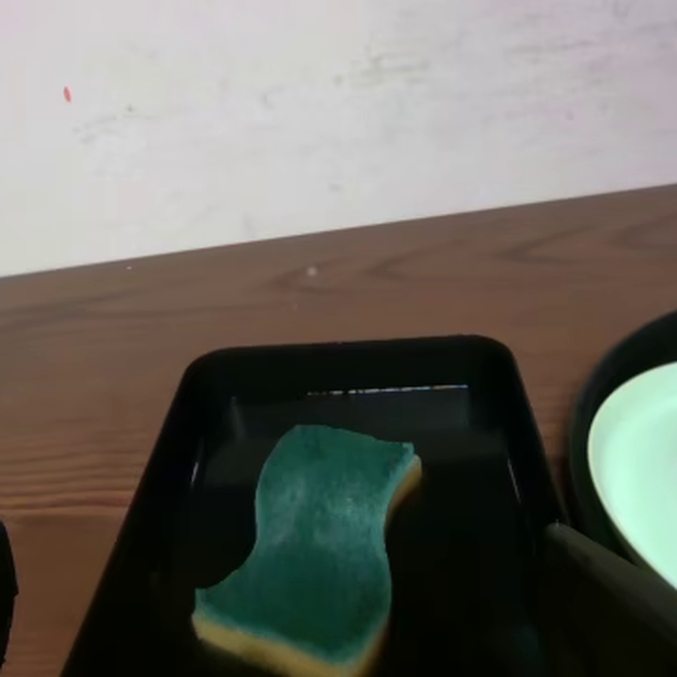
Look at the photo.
Pushing the rectangular tray @ 424,392 to the green sponge @ 294,614 moves it, in depth from the camera, closer
To reach the rectangular tray @ 424,392, the green sponge @ 294,614 would have to move horizontally in the image, toward the right.
Vertical direction of the green sponge @ 294,614 from the rectangular tray @ 424,392 in the frame: down
